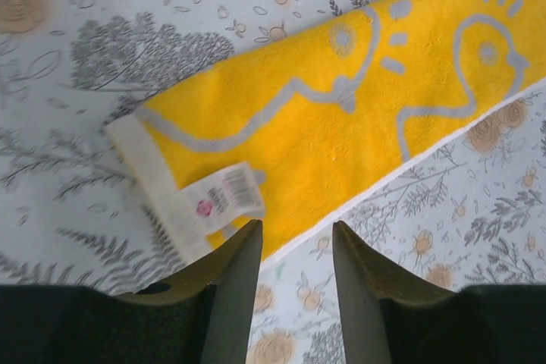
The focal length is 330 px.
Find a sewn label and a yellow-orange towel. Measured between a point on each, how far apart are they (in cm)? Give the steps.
Sewn label: pixel (224, 195), depth ≈ 20.2 cm
Yellow-orange towel: pixel (324, 108), depth ≈ 21.9 cm
Offset across the image ≈ 8.6 cm
Depth offset = 21.9 - 20.2 = 1.7 cm
Straight-line distance = √(offset across the image² + depth offset²) = √(8.6² + 1.7²) = 8.8 cm
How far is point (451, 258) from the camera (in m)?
0.279
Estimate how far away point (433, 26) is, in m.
0.250
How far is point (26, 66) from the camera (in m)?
0.166
